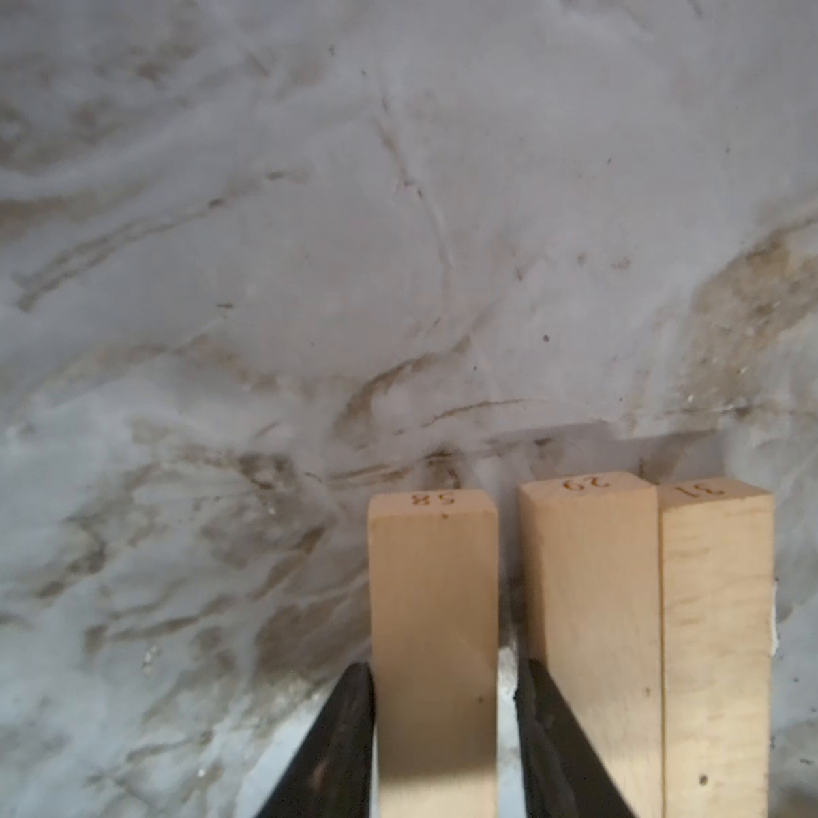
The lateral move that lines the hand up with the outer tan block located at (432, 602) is 0.3 cm left.
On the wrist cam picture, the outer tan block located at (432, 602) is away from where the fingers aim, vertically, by 2.2 cm up.
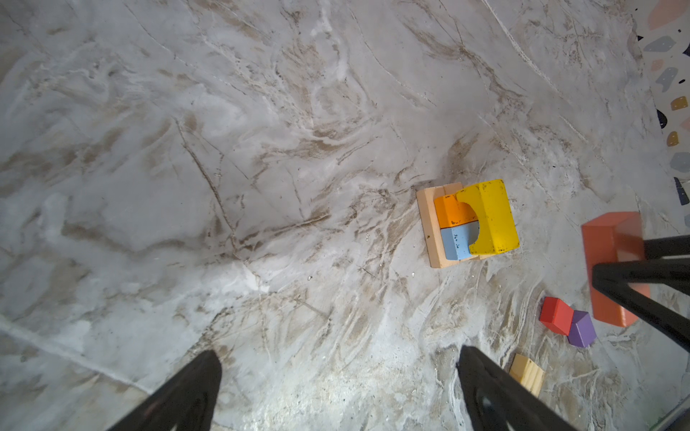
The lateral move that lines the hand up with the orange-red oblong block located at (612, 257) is 15.9 cm right.
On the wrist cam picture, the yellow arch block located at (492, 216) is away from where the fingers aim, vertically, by 0.3 cm up.
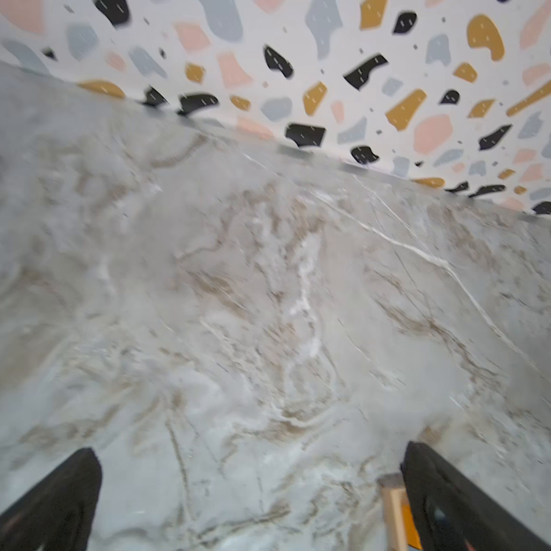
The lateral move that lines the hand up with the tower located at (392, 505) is 12.7 cm right.
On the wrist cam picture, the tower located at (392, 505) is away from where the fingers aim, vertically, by 20.3 cm down.
